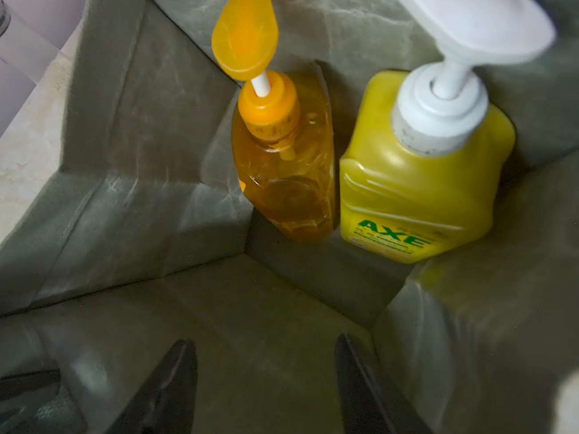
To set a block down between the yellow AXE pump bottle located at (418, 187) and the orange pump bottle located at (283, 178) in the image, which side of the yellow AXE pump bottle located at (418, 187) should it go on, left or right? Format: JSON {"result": "left"}
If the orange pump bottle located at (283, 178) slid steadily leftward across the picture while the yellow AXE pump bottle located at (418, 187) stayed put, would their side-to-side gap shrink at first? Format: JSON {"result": "no"}
